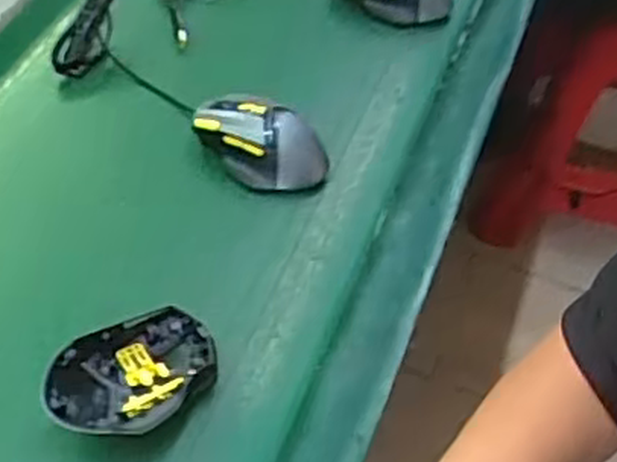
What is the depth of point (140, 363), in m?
0.551
